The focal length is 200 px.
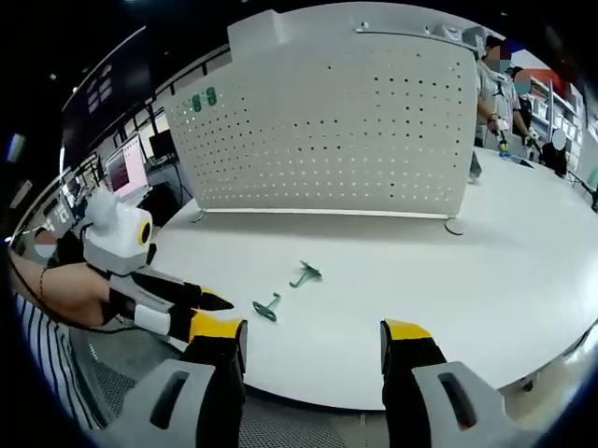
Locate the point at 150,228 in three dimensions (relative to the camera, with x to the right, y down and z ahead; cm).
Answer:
(-16.8, -0.1, 15.7)

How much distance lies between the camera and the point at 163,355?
21.0 cm

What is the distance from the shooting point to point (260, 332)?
0.24 metres

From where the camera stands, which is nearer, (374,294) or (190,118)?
(374,294)

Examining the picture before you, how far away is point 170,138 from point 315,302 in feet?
9.39

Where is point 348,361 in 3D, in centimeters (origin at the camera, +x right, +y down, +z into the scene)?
(4.5, 16.1, 19.8)

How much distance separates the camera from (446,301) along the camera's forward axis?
23.0 cm

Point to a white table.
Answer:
(486, 270)

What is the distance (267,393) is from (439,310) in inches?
10.10

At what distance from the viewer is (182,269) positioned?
0.37 m

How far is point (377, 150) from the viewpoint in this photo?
0.33m

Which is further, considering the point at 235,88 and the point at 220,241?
the point at 220,241

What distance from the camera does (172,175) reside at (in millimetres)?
1995

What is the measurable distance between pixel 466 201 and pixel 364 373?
0.49m

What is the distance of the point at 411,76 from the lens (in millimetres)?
222

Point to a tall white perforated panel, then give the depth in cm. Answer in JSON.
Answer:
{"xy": [335, 130], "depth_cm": 32.6}

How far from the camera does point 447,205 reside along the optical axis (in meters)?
0.35

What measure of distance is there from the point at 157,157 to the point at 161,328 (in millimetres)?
3038

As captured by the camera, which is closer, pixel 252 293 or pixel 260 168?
pixel 252 293
